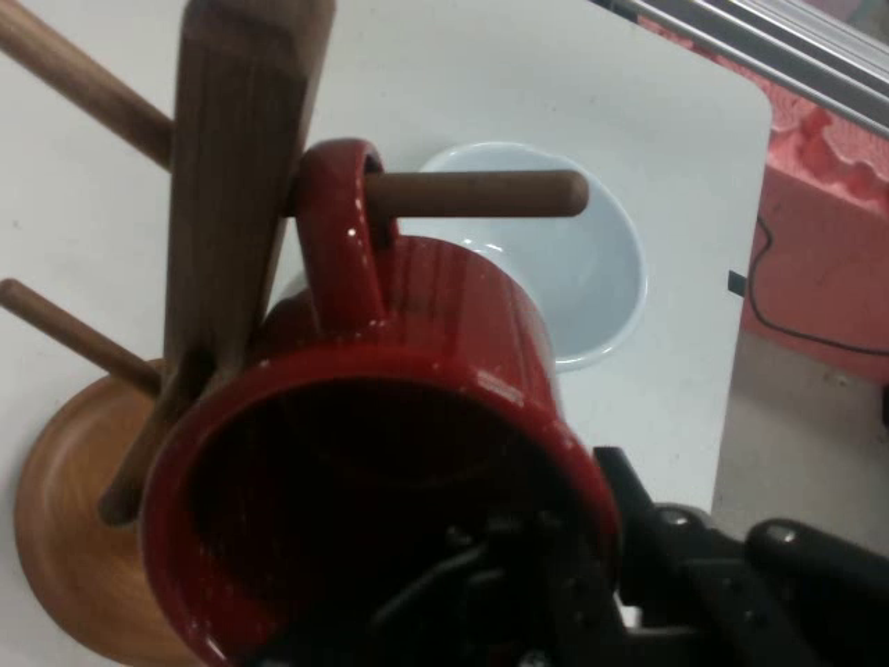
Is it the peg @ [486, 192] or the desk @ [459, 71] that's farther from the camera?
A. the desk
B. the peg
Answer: A
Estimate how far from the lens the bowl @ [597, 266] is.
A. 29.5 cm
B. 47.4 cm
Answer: B
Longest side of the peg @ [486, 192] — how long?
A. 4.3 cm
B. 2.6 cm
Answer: A
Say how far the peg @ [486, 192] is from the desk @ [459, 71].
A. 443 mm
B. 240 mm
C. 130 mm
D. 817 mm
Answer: A
